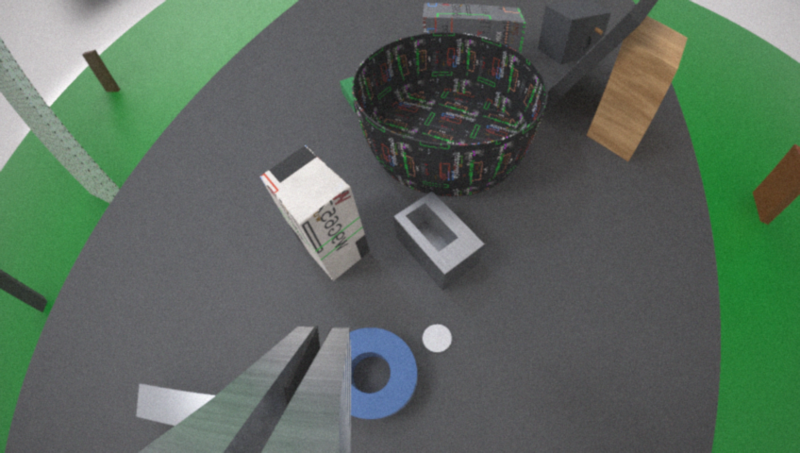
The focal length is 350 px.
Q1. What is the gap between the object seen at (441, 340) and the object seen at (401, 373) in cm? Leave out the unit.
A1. 1.3

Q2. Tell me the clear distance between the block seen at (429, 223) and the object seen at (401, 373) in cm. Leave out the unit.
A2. 5.7

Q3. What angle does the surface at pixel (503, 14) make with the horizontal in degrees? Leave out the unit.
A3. 0

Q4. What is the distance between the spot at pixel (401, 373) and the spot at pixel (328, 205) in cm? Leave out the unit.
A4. 13.2

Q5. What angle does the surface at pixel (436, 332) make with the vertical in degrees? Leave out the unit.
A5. 90

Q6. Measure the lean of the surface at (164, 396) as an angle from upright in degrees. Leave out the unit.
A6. 90

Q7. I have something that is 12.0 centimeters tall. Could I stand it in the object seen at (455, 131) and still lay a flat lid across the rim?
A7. No

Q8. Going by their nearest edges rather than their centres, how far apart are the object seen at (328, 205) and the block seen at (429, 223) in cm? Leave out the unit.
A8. 2.8

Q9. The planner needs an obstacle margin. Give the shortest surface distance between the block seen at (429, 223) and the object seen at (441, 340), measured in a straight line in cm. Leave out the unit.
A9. 3.0

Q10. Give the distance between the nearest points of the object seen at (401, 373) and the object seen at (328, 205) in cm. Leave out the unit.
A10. 5.6

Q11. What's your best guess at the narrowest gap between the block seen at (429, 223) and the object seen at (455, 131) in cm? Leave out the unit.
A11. 1.3

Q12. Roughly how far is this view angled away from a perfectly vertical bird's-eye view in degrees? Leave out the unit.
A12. 31

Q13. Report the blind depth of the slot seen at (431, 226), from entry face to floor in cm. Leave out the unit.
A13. 2.9

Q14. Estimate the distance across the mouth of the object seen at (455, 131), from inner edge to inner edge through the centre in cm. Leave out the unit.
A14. 18.8

